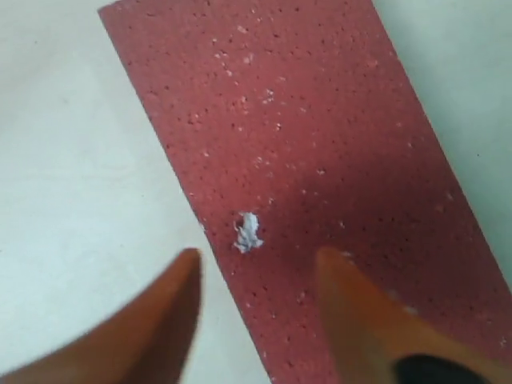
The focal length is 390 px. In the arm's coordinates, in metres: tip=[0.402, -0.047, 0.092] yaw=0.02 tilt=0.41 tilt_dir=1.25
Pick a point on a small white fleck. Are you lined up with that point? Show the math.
Small white fleck: at (247, 232)
Spot straight below the gripper: (242, 251)
Error right in the image ≈ 0.003 m
Error up in the image ≈ 0.008 m
Image right, in the arm's axes = (cos(yaw), sin(yaw)) = (cos(0.02), sin(0.02)) = (1.000, 0.020)
Image up, in the arm's axes = (-sin(yaw), cos(yaw)) = (-0.020, 1.000)
Move = error right × image right + error up × image up = 0.003 × (1.000, 0.020) + 0.008 × (-0.020, 1.000) = (0.003, 0.008) m
New position = tip + move = (0.402, -0.047) + (0.003, 0.008) = (0.405, -0.039) m
Distance to move = √(0.003² + 0.008²) = 0.009 m
Lined up (within 0.02 m)? 0.009 < 0.02, so yes
